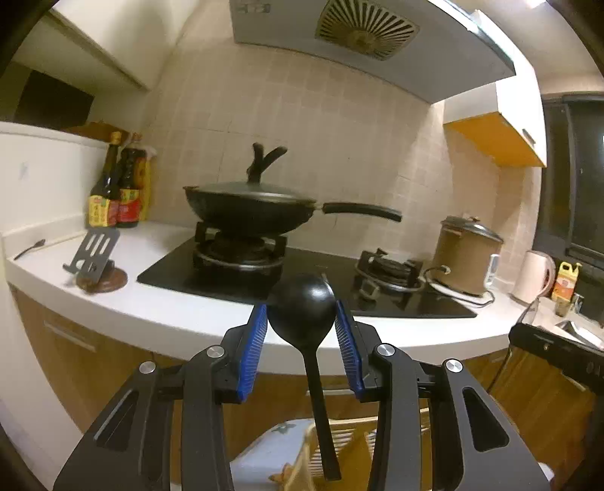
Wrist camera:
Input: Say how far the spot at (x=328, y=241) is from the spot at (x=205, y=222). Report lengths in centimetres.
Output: 50 centimetres
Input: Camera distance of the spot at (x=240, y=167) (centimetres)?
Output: 75 centimetres
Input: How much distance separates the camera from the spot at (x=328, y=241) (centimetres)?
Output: 86 centimetres
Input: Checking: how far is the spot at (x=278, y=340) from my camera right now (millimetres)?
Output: 263 millimetres
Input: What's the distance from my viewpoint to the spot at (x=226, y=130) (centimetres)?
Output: 71 centimetres
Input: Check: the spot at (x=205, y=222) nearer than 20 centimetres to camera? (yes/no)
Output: no
